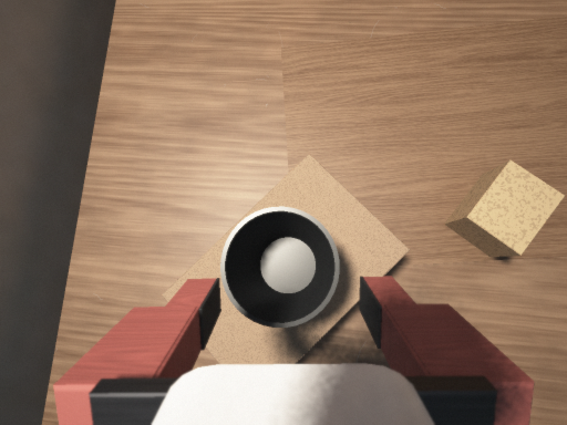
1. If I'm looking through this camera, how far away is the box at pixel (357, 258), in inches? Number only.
11.3
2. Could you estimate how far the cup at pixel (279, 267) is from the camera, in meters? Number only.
0.288
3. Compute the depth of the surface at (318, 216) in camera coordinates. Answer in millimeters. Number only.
296
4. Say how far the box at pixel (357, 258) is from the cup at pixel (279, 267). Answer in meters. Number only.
0.069
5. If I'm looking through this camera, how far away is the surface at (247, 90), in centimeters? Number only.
39.1
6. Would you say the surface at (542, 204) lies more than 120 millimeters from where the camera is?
Yes
